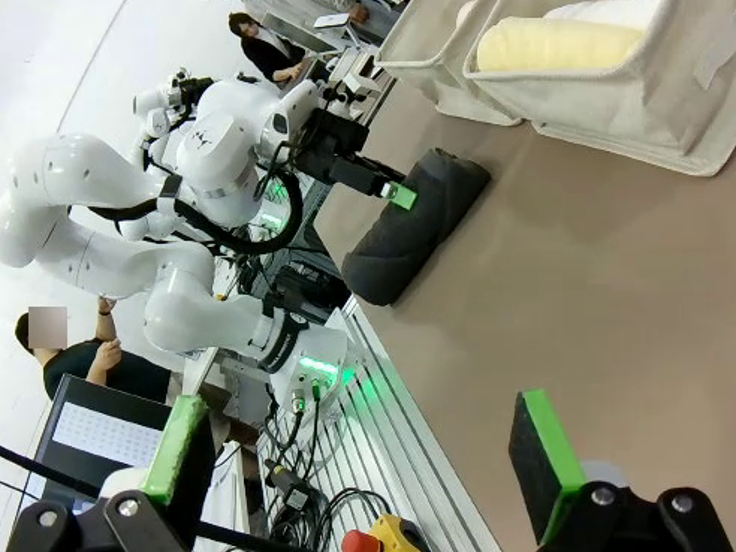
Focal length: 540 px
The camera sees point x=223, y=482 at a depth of 50.1 inches.
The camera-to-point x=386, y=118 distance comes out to 41.5 inches.
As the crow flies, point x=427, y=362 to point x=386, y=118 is 24.7 inches.
